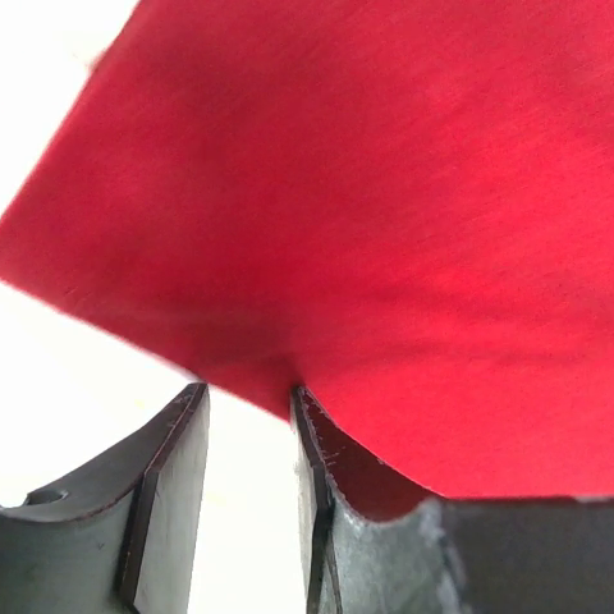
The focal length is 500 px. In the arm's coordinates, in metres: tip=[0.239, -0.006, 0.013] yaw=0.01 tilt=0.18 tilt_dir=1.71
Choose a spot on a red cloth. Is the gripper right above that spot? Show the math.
Red cloth: pixel (402, 207)
Going straight down, the gripper lands at: (248, 386)
Error right in the picture ≈ 0.037 m
Error up in the picture ≈ 0.059 m
Picture right, in the arm's axes = (cos(yaw), sin(yaw)) = (cos(0.01), sin(0.01)) = (1.000, 0.010)
Picture up, in the arm's axes = (-sin(yaw), cos(yaw)) = (-0.010, 1.000)
Move = error right × picture right + error up × picture up = 0.037 × (1.000, 0.010) + 0.059 × (-0.010, 1.000) = (0.036, 0.059) m
Goal = tip + move = (0.239, -0.006) + (0.036, 0.059) = (0.275, 0.053) m
Length of the move = √(0.036² + 0.059²) = 0.069 m
Lined up (within 0.02 m)? 0.069 ≥ 0.02, so no
